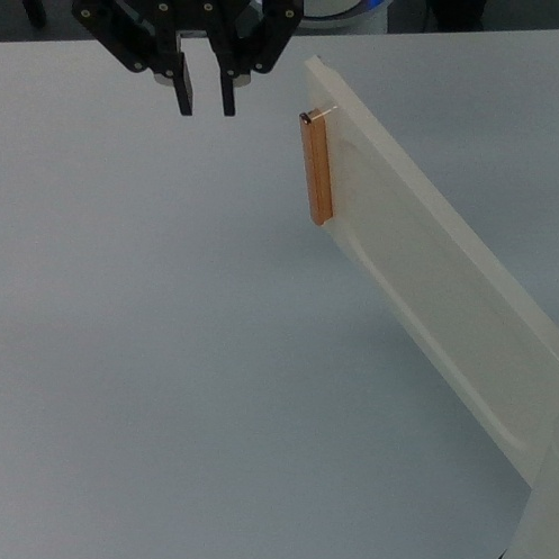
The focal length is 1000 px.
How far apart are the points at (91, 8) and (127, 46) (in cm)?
3.3
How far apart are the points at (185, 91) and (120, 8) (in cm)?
6.5
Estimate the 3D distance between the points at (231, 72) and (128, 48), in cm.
6.3
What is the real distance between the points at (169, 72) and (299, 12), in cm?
9.7
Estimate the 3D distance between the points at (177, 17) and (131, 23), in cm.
4.4
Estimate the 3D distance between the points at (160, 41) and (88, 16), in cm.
4.2
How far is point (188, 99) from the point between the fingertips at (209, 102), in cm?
1.7
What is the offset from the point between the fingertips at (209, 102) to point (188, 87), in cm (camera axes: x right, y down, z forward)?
-1.2, -0.7, -1.2
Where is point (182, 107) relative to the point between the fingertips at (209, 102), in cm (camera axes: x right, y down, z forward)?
-1.5, 0.7, -1.3
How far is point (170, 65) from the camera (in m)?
0.62
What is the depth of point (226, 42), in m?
0.60
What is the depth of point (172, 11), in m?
0.57
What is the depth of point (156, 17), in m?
0.58
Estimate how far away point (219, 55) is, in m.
0.62
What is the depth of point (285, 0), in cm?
58.5
